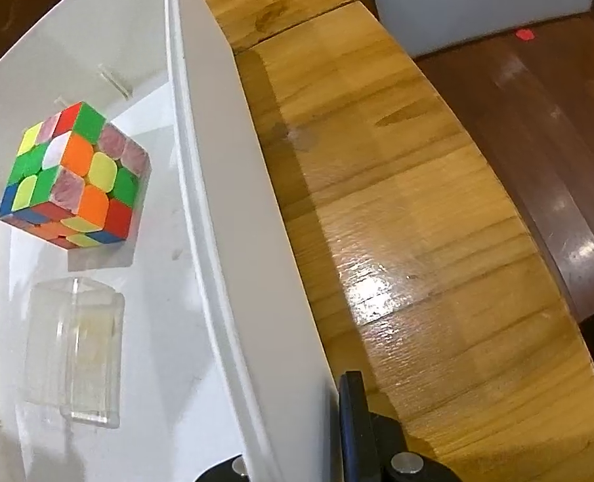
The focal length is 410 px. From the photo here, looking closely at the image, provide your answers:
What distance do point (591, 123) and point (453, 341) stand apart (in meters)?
0.985

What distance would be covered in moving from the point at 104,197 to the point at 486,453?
19.8cm

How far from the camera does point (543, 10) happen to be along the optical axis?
87.0 centimetres

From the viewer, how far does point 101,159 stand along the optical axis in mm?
182

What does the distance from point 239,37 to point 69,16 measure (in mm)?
108

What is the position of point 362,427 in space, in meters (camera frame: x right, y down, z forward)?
(0.015, 0.043, 0.087)

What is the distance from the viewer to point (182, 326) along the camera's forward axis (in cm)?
16.9

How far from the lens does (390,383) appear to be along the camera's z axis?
0.437 feet

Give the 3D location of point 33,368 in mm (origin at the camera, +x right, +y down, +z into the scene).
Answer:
(-161, 72, 198)

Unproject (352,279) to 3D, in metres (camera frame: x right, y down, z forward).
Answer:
(0.021, 0.014, 0.152)

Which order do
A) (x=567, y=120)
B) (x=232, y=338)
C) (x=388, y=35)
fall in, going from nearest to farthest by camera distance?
(x=232, y=338), (x=388, y=35), (x=567, y=120)

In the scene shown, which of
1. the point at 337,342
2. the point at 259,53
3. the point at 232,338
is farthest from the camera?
the point at 259,53

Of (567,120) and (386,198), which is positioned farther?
(567,120)

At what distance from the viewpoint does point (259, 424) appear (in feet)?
0.210

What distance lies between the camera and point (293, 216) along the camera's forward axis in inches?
6.73

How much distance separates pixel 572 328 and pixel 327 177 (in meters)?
0.115

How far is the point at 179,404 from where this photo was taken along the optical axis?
15.7 centimetres

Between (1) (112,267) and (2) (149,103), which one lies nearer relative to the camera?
(1) (112,267)

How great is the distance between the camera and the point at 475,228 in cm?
14.1

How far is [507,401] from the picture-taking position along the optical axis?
0.382 ft

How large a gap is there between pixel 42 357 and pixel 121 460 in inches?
3.38

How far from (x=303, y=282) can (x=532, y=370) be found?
3.64 inches

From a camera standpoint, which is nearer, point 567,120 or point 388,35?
point 388,35
